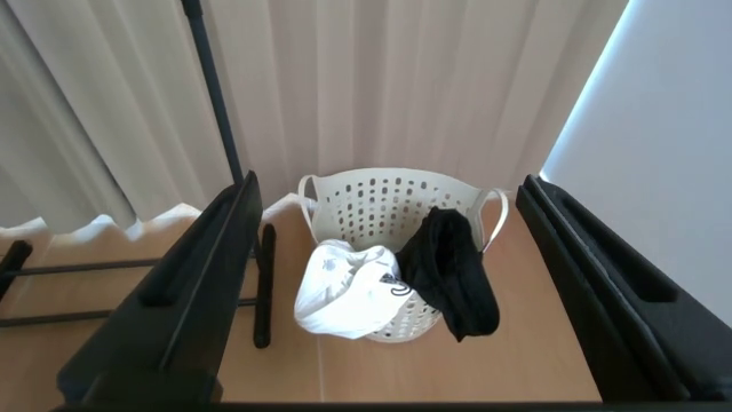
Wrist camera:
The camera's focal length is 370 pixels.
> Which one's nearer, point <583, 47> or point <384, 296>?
point <384, 296>
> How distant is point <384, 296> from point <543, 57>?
31 in
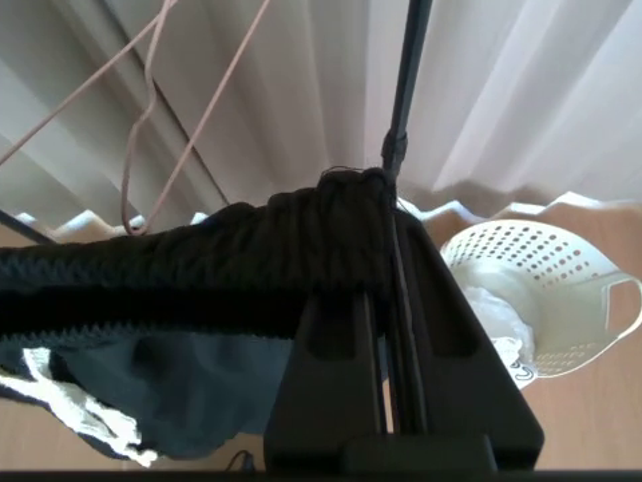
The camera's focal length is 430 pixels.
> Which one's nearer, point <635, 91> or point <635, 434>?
point <635, 91>
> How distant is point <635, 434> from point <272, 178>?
50 in
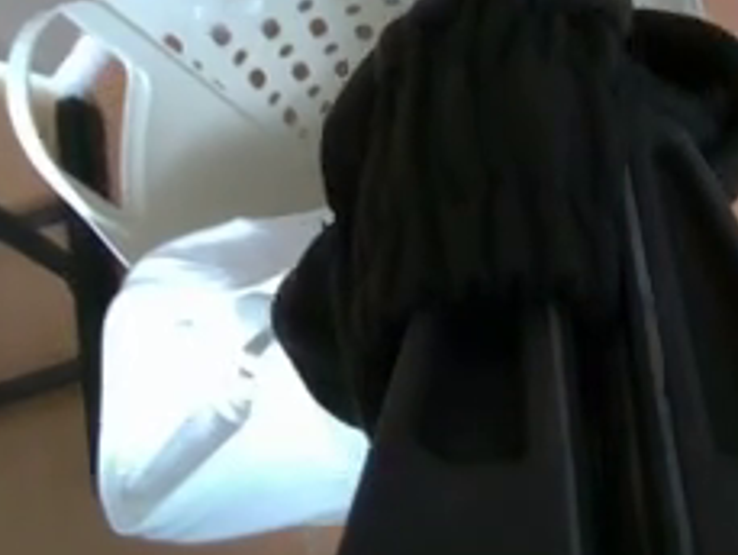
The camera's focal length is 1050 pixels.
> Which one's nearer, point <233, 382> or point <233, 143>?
point <233, 382>
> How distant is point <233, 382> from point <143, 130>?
9 in
